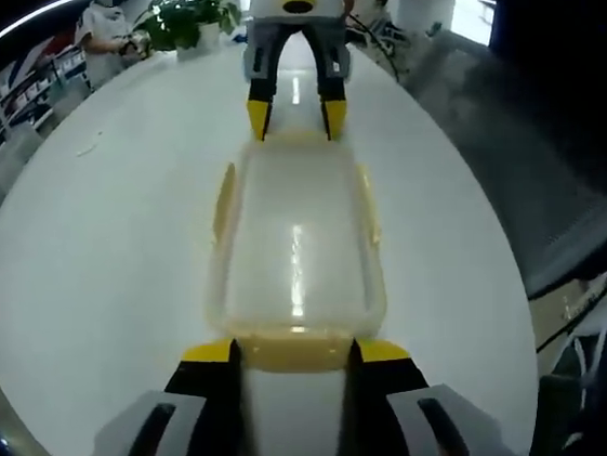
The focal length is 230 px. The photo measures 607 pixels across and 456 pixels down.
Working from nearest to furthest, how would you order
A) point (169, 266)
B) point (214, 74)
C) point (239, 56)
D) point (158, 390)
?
point (158, 390), point (169, 266), point (214, 74), point (239, 56)

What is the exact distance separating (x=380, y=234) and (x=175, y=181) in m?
0.189

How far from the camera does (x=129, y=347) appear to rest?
0.108 metres

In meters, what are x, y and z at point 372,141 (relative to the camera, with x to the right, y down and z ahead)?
(0.077, -0.096, 0.234)

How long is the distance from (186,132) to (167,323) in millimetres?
229

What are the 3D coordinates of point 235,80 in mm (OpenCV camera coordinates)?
(-123, -275, 350)

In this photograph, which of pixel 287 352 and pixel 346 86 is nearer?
pixel 287 352

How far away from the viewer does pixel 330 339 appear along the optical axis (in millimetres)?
111

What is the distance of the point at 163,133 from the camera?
0.249m

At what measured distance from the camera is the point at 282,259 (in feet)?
0.484

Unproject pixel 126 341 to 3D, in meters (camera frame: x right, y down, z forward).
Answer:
(-0.124, 0.079, 0.110)

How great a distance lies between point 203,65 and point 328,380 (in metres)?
0.685

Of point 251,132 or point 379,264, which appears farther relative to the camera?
point 251,132

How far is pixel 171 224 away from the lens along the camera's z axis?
16.6 centimetres

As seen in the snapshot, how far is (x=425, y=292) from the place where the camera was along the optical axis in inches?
5.49

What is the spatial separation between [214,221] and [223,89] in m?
0.295

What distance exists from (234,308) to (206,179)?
124 millimetres

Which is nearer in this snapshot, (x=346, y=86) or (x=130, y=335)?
(x=130, y=335)

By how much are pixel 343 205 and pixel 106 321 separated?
0.687 feet

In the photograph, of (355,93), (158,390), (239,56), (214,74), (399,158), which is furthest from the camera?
(239,56)

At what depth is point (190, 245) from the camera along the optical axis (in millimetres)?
156

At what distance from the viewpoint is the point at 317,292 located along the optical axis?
0.441 ft

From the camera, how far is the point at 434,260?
0.504 ft
